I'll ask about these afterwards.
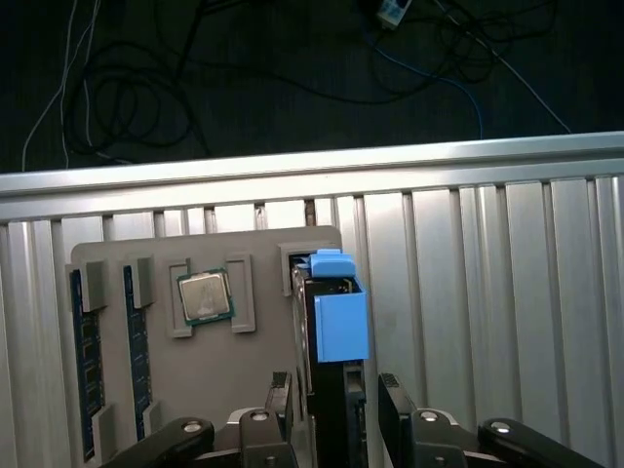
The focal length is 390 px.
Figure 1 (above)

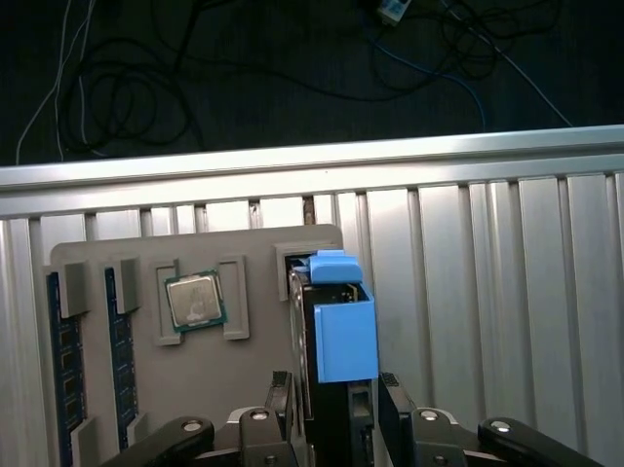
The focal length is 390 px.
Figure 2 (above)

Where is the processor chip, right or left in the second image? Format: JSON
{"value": "left"}
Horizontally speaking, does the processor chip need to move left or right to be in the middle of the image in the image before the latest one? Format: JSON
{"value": "right"}
